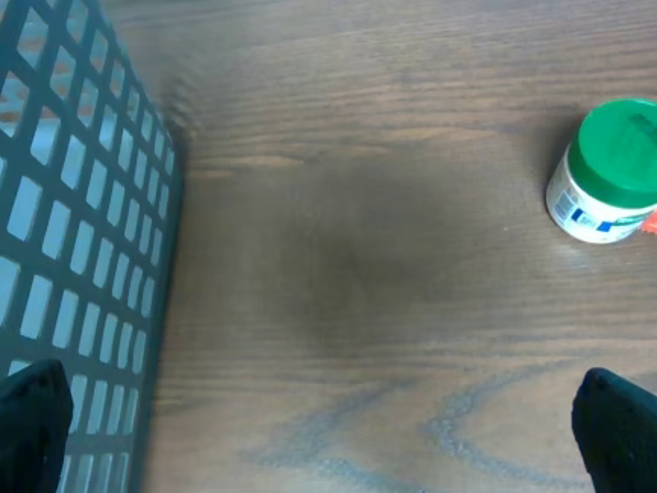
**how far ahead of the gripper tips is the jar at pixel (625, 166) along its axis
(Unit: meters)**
0.201 meters.

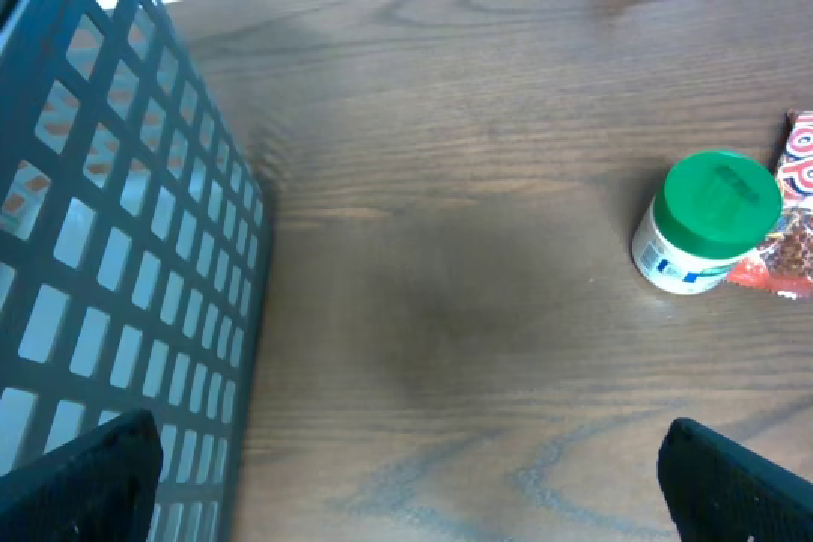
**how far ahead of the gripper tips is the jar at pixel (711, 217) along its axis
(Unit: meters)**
0.201 meters.

